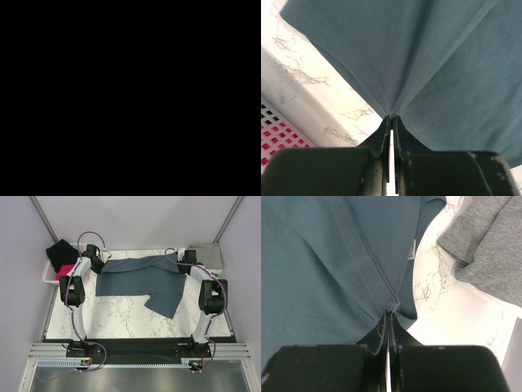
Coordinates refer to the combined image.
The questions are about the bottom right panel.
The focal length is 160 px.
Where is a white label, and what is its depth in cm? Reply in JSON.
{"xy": [412, 249], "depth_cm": 21.2}
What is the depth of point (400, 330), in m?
0.099
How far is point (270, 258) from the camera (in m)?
0.183
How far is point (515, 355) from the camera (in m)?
0.281
